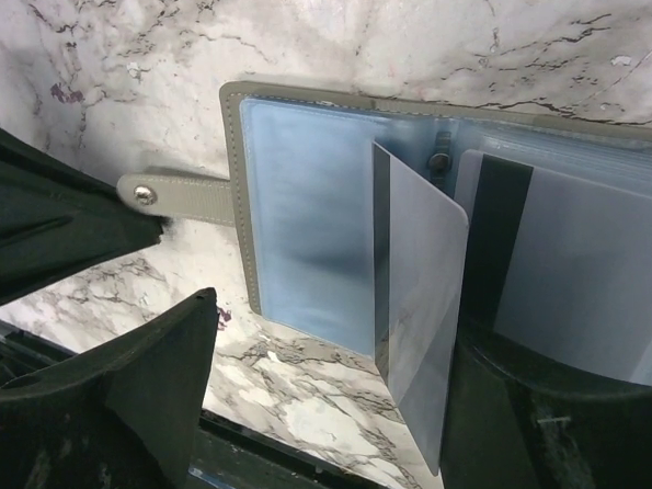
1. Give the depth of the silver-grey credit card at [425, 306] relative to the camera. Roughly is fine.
around 108 mm
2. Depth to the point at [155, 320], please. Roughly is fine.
around 116 mm
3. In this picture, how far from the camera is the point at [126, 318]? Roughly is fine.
around 288 mm
